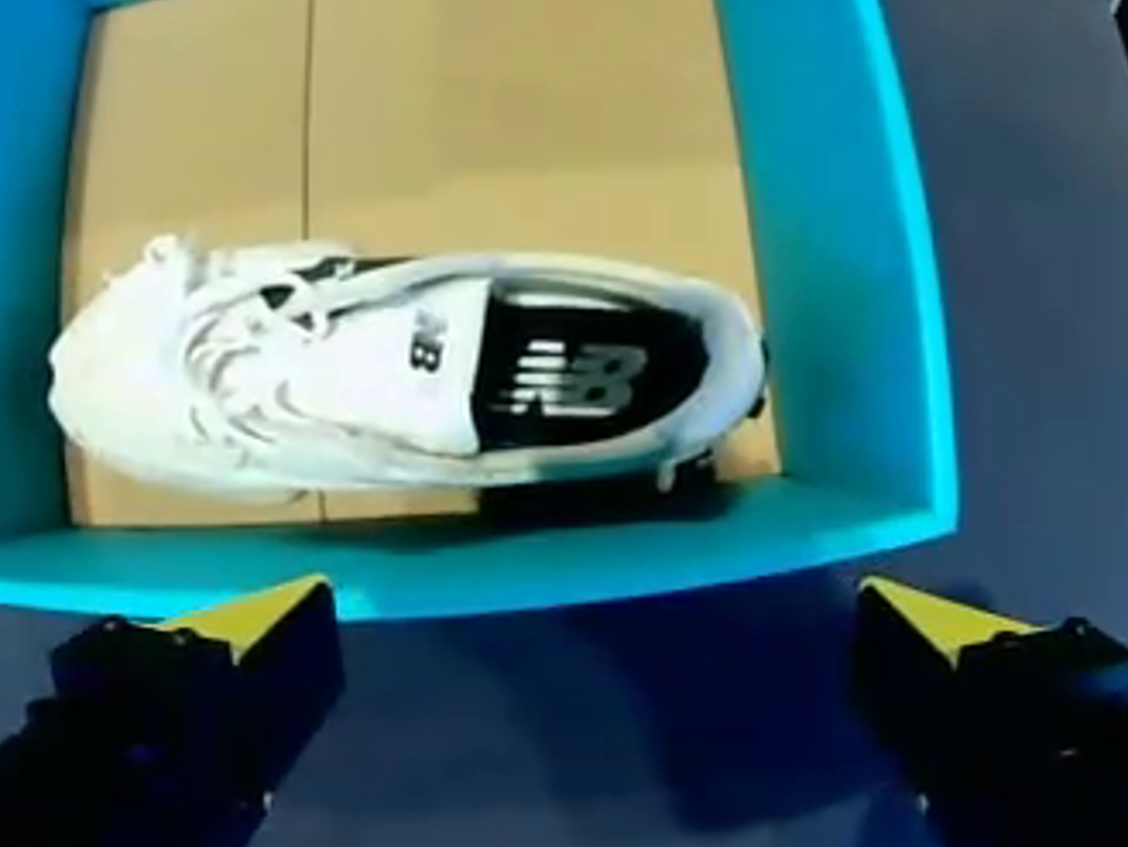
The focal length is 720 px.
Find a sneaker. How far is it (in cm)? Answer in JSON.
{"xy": [262, 375], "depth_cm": 21.6}
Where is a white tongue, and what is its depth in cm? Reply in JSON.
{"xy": [392, 368], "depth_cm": 21.1}
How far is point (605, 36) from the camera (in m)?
0.34
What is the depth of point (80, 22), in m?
0.30
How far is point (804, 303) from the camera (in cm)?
28.6
